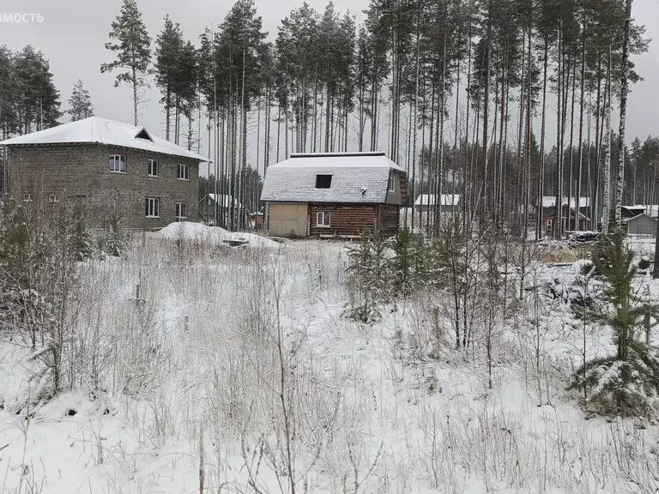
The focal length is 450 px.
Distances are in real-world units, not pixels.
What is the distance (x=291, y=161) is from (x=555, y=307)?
23.7 metres

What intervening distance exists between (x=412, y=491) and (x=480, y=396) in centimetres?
219

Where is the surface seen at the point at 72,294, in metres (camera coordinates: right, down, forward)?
(-3.68, 0.68, 6.42)

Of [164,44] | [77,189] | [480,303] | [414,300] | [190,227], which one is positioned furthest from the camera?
[164,44]

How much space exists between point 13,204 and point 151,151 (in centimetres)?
2208

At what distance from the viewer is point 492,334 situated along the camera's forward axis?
270 inches

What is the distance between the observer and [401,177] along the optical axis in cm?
3111

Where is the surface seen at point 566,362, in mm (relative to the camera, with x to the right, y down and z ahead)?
(3491, 1701, 6689)

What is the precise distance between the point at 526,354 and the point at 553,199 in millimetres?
52406

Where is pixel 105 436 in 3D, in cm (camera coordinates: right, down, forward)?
(-251, 213, 502)

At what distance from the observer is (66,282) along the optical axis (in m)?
6.06

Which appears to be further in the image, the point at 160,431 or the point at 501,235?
the point at 501,235

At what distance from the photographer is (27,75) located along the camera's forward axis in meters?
37.0

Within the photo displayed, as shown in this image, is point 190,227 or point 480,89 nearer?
point 190,227

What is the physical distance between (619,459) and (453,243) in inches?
148

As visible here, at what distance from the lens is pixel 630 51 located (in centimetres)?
2394

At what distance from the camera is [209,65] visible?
112ft

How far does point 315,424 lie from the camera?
477 cm

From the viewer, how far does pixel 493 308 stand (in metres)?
6.82

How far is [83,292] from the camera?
23.7 feet

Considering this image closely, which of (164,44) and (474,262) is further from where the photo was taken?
(164,44)

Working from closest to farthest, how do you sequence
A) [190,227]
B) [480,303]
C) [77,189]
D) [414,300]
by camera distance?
[480,303]
[414,300]
[190,227]
[77,189]

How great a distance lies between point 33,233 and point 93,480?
3.91 m
